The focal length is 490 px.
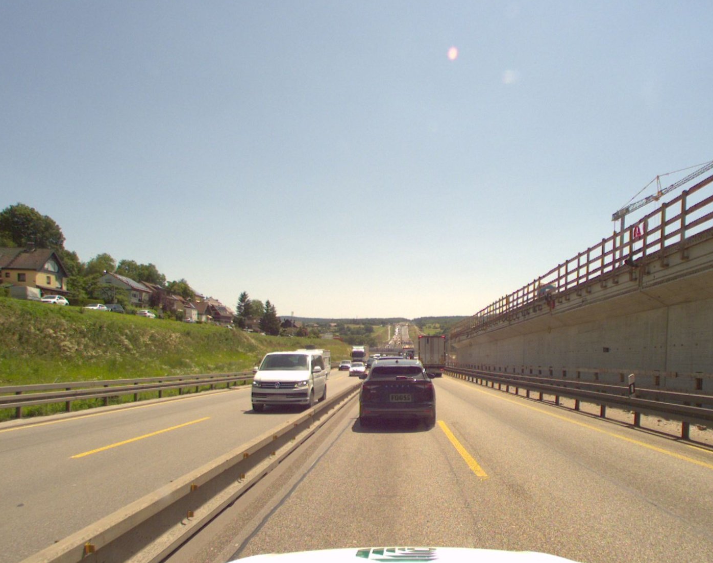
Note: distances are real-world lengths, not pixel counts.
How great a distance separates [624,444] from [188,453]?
7785 mm

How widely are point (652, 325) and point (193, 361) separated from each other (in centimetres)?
4577

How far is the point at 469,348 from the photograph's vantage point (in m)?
64.2

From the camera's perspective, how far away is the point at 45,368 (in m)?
29.3

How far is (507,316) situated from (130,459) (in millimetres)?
32190

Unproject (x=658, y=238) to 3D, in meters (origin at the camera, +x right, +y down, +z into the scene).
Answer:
(9.67, -1.32, 15.49)

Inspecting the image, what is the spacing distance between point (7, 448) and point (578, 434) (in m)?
10.9

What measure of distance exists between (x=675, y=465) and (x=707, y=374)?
22.9 ft

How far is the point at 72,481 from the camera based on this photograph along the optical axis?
6430 mm

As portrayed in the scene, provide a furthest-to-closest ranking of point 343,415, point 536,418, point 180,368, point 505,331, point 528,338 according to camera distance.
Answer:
point 180,368
point 505,331
point 528,338
point 343,415
point 536,418

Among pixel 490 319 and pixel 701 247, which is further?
pixel 490 319

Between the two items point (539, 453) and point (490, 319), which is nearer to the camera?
point (539, 453)

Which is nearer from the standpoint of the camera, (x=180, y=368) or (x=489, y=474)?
(x=489, y=474)

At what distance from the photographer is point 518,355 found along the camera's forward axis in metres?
37.6

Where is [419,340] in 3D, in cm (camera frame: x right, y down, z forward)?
(619, 568, 4693)

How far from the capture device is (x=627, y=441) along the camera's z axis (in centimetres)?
876

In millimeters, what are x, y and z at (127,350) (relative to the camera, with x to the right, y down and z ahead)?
(-19338, 6088, 43414)

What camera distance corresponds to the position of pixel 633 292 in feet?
56.4

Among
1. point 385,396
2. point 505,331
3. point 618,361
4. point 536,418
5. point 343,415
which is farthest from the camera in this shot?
point 505,331

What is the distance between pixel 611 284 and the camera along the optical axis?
62.5 ft

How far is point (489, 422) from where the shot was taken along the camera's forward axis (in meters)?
11.7

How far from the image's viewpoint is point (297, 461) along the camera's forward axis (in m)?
7.49

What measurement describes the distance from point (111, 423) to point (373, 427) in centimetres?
691
